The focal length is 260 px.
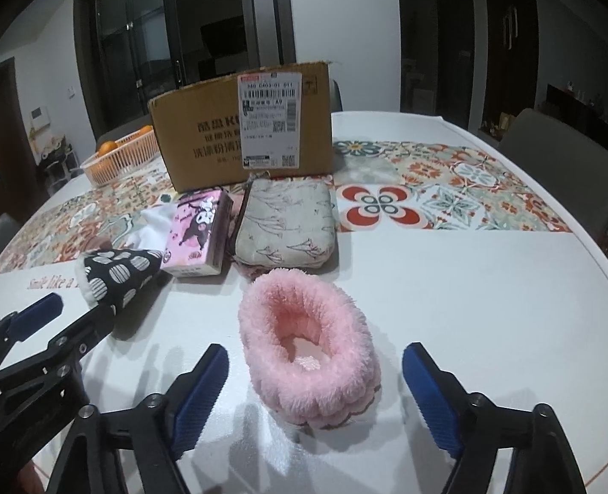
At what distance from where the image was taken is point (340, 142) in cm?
45.3

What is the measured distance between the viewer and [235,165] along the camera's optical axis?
1.081 feet

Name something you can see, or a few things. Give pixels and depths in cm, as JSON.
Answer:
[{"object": "fluffy pink headband", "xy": [309, 347], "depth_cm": 15.4}]

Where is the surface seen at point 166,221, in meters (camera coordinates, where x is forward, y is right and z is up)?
(0.261, -0.150, 0.031)

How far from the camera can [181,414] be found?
2.49 inches

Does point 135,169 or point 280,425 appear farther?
point 135,169

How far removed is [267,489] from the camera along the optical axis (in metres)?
0.09

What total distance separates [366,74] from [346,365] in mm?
1567

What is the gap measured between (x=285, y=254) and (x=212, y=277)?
0.07 metres

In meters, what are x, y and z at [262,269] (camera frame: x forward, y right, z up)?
(0.192, -0.030, -0.016)

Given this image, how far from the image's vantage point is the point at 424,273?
0.19 metres

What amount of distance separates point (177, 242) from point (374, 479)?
21.4 centimetres

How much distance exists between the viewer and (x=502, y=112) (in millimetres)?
1677

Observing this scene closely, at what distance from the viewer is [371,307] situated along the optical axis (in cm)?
17.4

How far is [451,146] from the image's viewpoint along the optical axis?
0.44 metres

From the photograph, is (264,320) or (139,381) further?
(139,381)

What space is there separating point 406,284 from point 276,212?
4.70 inches

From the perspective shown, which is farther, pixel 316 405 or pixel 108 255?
pixel 108 255
